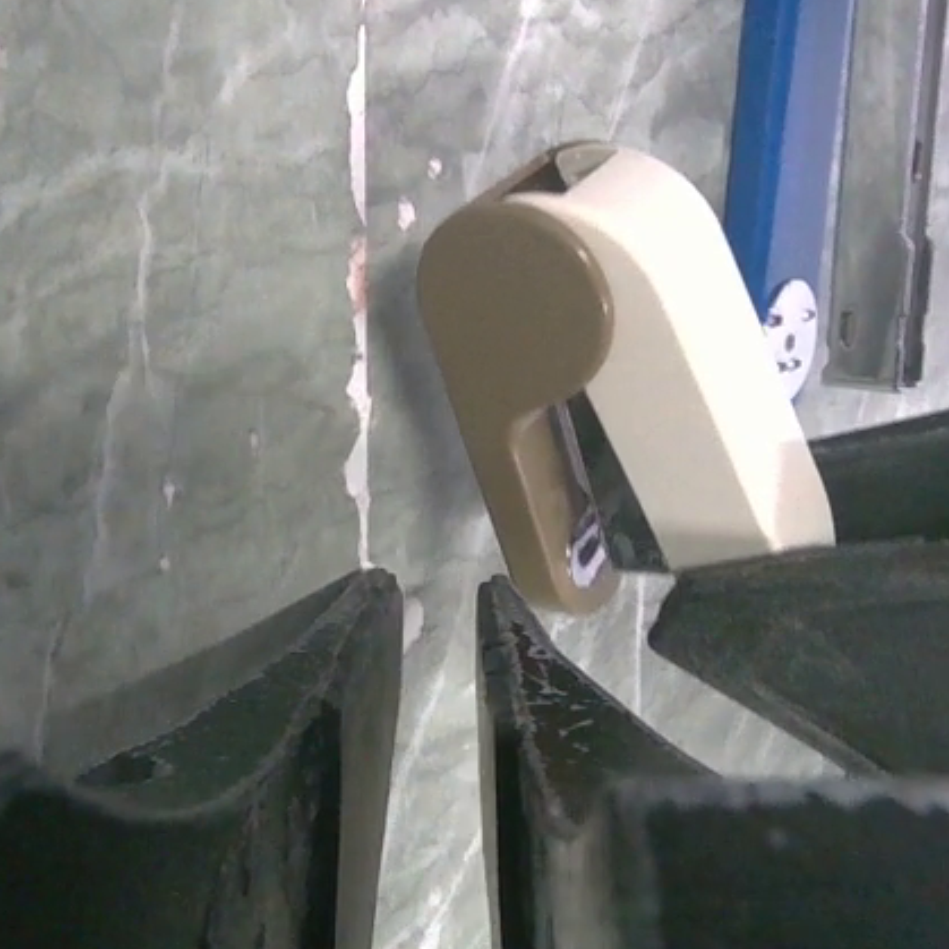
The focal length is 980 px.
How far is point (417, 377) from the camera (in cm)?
15.0
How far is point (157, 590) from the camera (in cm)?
12.3
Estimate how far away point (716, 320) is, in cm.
11.6
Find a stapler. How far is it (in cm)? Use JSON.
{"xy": [628, 424], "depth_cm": 11.7}
